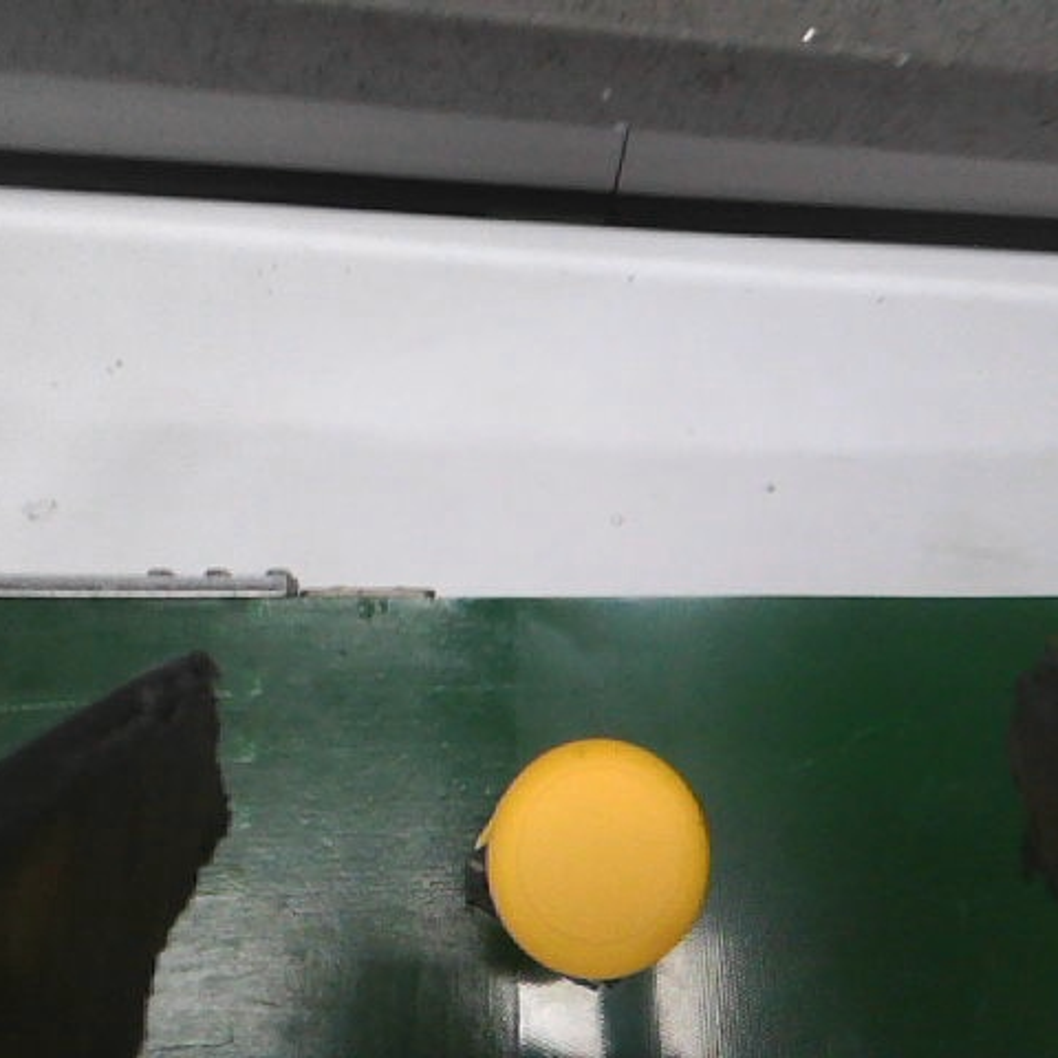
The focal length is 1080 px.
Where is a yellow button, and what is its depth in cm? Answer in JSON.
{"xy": [600, 836], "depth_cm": 16.5}
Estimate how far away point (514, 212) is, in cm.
39.9
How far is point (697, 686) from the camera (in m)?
0.265
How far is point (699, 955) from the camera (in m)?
0.242
